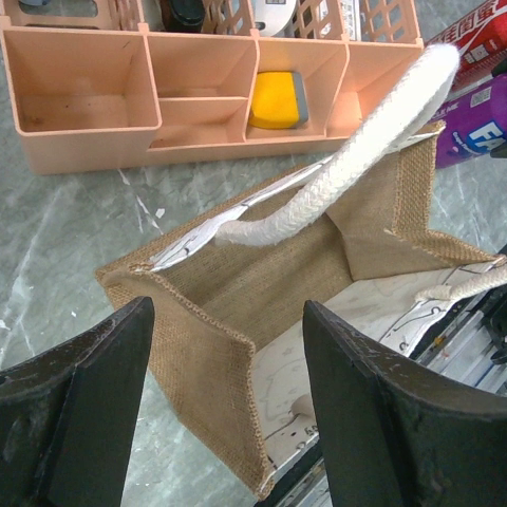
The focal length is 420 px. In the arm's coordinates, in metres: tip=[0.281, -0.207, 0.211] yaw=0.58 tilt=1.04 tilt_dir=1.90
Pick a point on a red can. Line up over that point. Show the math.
Red can: at (489, 34)
Where the gripper would land: (184, 307)
Offset right in the picture ~ 0.295 m
Offset up in the picture ~ 0.249 m
Picture right, in the arm's axes = (cos(yaw), sin(yaw)) = (cos(0.58), sin(0.58)) = (0.836, 0.548)
Picture up, in the arm's axes = (-sin(yaw), cos(yaw)) = (-0.548, 0.836)
Move = offset right * picture right + offset up * picture up = 0.295 * (0.836, 0.548) + 0.249 * (-0.548, 0.836) = (0.110, 0.370) m
Goal = tip + move = (0.281, -0.207) + (0.110, 0.370) = (0.391, 0.163) m
Length of the move = sqrt(0.110**2 + 0.370**2) = 0.386 m
Lined up to begin with (within 0.02 m)? 0.386 >= 0.02, so no
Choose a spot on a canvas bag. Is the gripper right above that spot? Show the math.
Canvas bag: at (226, 300)
Where the gripper would land: (184, 307)
Offset right in the picture ~ 0.073 m
Offset up in the picture ~ 0.006 m
Picture right, in the arm's axes = (cos(yaw), sin(yaw)) = (cos(0.58), sin(0.58)) = (0.836, 0.548)
Picture up, in the arm's axes = (-sin(yaw), cos(yaw)) = (-0.548, 0.836)
Move = offset right * picture right + offset up * picture up = 0.073 * (0.836, 0.548) + 0.006 * (-0.548, 0.836) = (0.058, 0.045) m
Goal = tip + move = (0.281, -0.207) + (0.058, 0.045) = (0.339, -0.162) m
Length of the move = sqrt(0.058**2 + 0.045**2) = 0.073 m
Lined up (within 0.02 m)? 0.073 >= 0.02, so no
